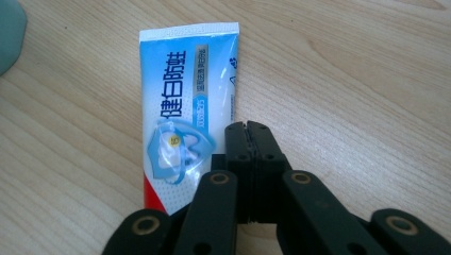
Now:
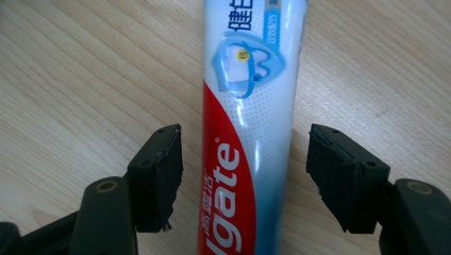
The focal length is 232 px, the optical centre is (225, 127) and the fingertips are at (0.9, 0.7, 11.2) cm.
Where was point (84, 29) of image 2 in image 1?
[39, 123]
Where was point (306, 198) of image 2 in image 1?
out of view
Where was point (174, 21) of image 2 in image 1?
[122, 109]
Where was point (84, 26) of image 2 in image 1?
[39, 120]
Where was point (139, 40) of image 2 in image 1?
[90, 129]
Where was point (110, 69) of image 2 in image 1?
[62, 159]
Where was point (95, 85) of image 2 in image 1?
[47, 176]
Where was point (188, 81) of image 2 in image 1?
[137, 163]
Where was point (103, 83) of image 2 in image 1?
[56, 173]
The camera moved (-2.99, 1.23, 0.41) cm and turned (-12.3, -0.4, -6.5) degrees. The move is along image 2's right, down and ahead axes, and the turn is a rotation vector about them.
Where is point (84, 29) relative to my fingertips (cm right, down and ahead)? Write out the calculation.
In image 1: (39, 123)
Lens distortion: small
Without the rotation = (39, 123) rotated by (12.3, 0.4, 6.5) degrees = (39, 51)
Disparity in x = 39 - 84 = -45 px
Pixels from centre = 39 - 225 = -186 px
Depth = (focal length * move right - pixels from centre * move ahead) / disparity = (232 * (-2.99) - (-186) * 0.41) / (-45) = (-693.68 - (-76.26)) / (-45) = -617.42 / (-45) = 13.7 cm
Right of the camera = (x - centre x) * depth / focal length = (84 - 225) * 13.7 / 232 = -8.3 cm
Down from the camera = (y - centre y) * depth / focal length = (29 - 127) * 13.7 / 232 = -5.8 cm
Offset = (right, down, depth) - fingertips = (-8.3, -5.8, 13.7) - (0.9, 0.7, 11.2) = (-9.2, -6.5, 2.5) cm
Between the fingers? no
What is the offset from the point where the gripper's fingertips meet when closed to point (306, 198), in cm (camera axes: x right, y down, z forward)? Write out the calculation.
In image 1: out of view, so can't triangulate
Depth by eye ~ 12.5 cm
Right of the camera = (x - centre x) * depth / focal length = (306 - 225) * 12.5 / 232 = 4.4 cm
Down from the camera = (y - centre y) * depth / focal length = (198 - 127) * 12.5 / 232 = 3.8 cm
Offset = (right, down, depth) - fingertips = (4.4, 3.8, 12.5) - (0.9, 0.7, 11.2) = (3.5, 3.1, 1.3) cm
Between the fingers? no
